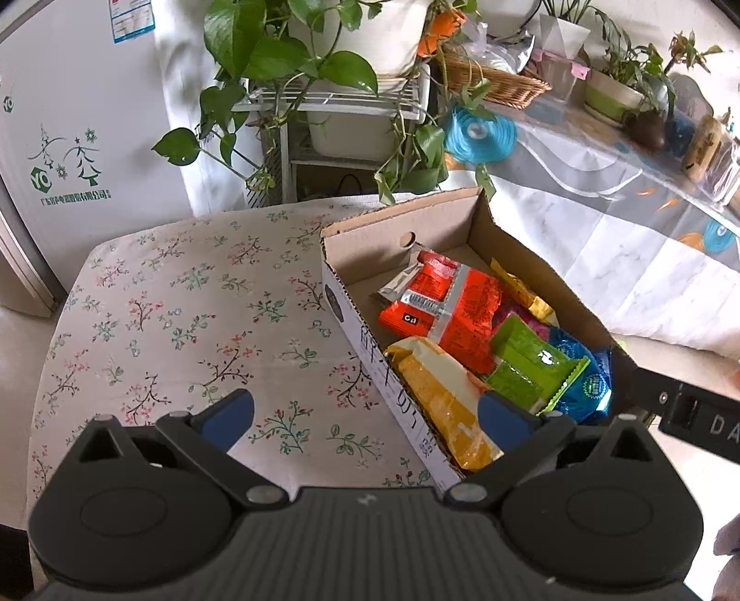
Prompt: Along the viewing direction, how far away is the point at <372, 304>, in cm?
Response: Depth: 34 cm.

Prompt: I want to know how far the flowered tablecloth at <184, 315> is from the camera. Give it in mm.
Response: Estimated at 329 mm.

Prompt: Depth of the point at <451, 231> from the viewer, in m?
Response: 0.38 m from the camera.

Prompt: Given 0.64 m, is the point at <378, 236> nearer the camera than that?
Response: Yes.

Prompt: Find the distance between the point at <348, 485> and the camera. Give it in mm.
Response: Roughly 236 mm from the viewpoint.

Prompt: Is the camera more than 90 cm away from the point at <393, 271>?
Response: No.

